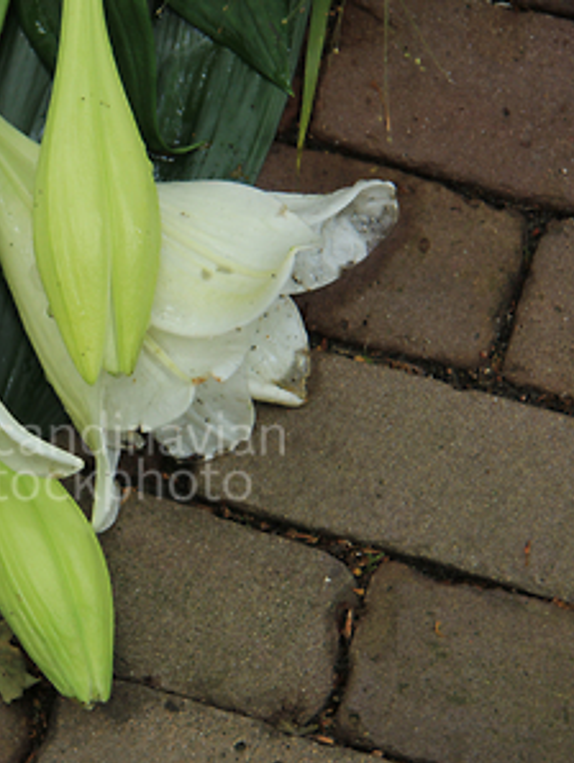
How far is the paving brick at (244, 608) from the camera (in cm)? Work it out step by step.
Edge pixels: (102, 539), (345, 613)
True size ≈ 7.9 cm
Size in the image = √((345 - 102)² + (613 - 539)²) = 254 px
Focal length ≈ 3150 px
Depth = focal length × true size / size in the image = 3150 × 7.9 / 254 = 98.0 cm
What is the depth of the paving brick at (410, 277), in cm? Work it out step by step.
Edge pixels: (256, 184), (523, 258)
True size ≈ 8.6 cm
Size in the image = √((523 - 256)² + (258 - 184)²) = 277 px
Depth = focal length × true size / size in the image = 3150 × 8.6 / 277 = 97.8 cm
